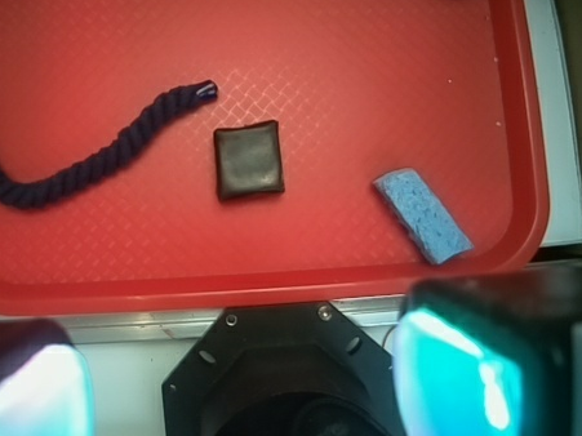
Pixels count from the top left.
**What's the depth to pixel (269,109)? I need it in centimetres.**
29.1 cm.

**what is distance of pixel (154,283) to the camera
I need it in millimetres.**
276 mm.

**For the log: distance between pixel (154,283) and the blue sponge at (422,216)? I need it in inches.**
7.2 in.

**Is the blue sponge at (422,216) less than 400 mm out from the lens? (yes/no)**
Yes.

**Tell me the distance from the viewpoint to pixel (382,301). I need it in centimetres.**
29.4 cm.

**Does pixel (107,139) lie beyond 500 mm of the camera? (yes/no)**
No.

